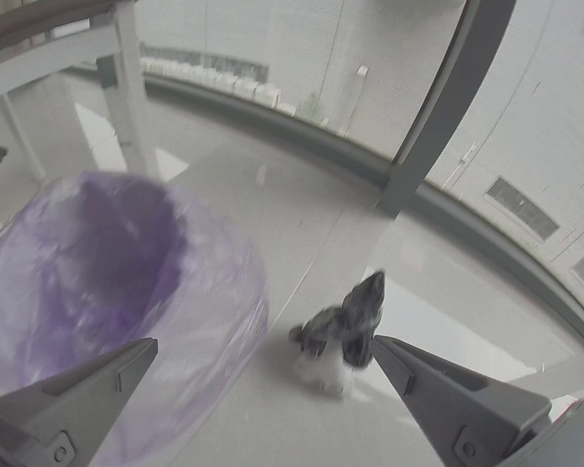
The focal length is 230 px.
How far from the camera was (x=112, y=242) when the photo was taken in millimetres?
224

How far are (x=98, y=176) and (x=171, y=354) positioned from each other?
21.3 cm

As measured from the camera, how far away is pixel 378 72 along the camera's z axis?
0.521 metres

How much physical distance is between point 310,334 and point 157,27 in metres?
1.260

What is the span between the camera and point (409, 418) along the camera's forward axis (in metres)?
0.329

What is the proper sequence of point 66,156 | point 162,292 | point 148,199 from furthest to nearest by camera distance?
point 66,156
point 148,199
point 162,292

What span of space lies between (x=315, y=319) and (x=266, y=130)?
645 millimetres

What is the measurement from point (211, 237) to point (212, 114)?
76.9 centimetres

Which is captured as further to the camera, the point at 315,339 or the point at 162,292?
the point at 315,339

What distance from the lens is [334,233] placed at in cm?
54.1

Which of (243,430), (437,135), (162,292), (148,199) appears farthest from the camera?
(437,135)

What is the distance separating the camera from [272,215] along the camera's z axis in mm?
537

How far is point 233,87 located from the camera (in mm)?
766

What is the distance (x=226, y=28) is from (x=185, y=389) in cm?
95.3

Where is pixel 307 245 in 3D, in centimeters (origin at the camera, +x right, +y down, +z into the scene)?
(3.5, 2.6, 50.6)

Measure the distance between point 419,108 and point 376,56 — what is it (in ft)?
0.577

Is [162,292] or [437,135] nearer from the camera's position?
[162,292]

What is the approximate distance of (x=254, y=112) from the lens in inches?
28.47

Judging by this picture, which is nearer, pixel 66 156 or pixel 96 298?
pixel 96 298

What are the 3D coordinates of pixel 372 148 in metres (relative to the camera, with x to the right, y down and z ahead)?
(0.255, -0.261, 0.687)

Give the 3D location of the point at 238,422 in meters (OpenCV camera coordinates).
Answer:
(-0.073, 0.292, 0.288)

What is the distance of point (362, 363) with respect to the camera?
25.4cm

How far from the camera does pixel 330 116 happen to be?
0.685 m
